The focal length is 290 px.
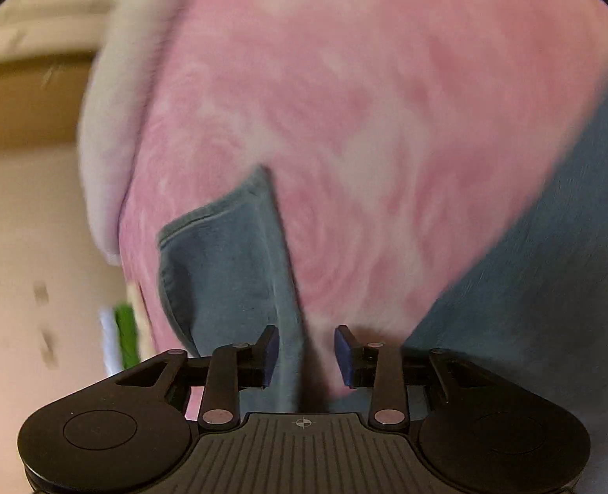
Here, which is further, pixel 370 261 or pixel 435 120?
pixel 370 261

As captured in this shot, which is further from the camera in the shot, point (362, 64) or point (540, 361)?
point (362, 64)

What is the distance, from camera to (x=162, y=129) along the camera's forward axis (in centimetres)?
37.2

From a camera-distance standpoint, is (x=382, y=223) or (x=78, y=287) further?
(x=78, y=287)

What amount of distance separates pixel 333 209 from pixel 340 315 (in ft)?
0.191

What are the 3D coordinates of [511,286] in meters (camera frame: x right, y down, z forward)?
(0.074, 0.013, 0.086)

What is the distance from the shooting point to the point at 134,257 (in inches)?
23.84

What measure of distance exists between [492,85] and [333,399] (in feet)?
0.574

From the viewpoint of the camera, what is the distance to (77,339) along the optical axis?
1.260 metres

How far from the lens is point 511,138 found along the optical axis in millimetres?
84

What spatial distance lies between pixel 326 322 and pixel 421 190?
0.093 metres

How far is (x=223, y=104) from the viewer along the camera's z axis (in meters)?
0.240

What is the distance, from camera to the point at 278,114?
189 mm

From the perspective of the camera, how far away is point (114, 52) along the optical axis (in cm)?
38.2

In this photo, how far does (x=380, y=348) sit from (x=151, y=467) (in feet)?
0.262

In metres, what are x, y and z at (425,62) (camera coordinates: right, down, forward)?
(0.056, -0.085, 0.109)

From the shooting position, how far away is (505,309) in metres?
0.088

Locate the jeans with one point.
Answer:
(225, 273)
